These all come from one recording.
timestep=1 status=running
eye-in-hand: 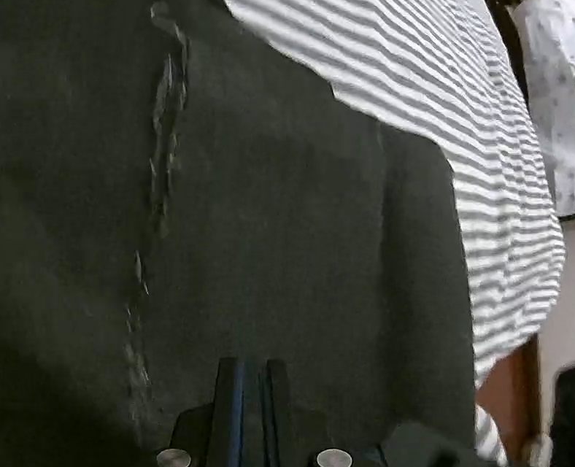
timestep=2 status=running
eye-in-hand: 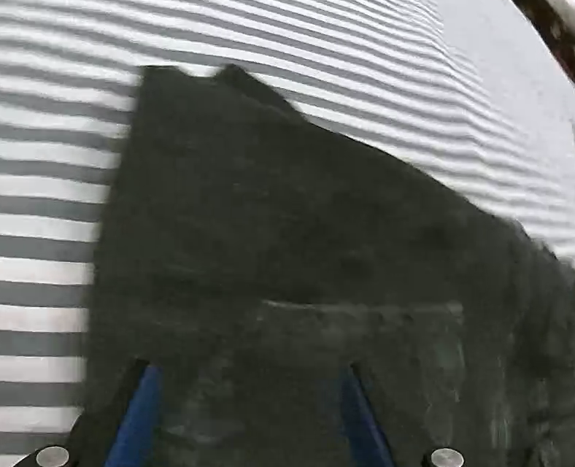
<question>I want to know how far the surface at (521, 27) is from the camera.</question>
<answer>79.3 cm.</answer>
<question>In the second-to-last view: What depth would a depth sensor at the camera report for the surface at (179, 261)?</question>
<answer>14.7 cm.</answer>
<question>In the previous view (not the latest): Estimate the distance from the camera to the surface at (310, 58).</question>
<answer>23.6 cm.</answer>
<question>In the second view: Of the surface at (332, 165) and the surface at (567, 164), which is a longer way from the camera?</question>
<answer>The surface at (567, 164).</answer>
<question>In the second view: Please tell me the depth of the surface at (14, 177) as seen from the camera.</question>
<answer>15.0 cm.</answer>
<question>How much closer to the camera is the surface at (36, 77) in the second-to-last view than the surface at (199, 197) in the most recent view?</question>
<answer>6.4 cm.</answer>
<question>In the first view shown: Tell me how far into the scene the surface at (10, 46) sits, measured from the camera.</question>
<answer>11.0 cm.</answer>
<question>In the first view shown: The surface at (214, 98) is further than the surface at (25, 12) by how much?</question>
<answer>5.0 cm.</answer>
